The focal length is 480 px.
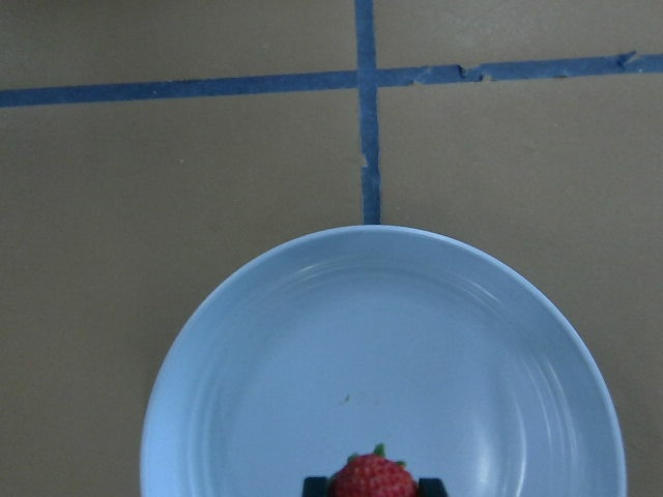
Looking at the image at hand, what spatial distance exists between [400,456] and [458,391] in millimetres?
40

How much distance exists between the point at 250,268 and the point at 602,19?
0.718 feet

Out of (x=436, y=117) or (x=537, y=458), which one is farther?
(x=436, y=117)

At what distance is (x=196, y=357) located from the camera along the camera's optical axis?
0.724 feet

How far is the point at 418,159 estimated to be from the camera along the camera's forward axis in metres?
0.243

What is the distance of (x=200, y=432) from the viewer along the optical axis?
0.225m

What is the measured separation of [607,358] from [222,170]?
210 mm

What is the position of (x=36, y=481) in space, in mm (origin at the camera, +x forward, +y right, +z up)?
(236, -146, -116)

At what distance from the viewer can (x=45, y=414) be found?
0.240 m

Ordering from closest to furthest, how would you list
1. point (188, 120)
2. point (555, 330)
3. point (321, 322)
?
point (555, 330) < point (321, 322) < point (188, 120)

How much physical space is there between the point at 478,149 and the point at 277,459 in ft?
0.591

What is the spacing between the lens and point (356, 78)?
251 mm

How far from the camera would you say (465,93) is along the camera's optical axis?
24.5cm

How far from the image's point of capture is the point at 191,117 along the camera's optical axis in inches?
10.01

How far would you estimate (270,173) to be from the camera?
0.811 feet

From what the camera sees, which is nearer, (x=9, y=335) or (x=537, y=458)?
(x=537, y=458)

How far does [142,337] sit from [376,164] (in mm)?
147

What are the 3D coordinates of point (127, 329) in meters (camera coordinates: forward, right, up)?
(0.242, -0.104, -0.042)

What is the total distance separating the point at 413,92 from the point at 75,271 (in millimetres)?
198

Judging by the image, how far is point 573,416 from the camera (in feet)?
0.688

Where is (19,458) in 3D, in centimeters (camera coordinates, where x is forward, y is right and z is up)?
(23.8, -15.7, -10.6)

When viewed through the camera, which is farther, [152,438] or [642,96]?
[642,96]

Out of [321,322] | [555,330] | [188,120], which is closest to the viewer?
[555,330]
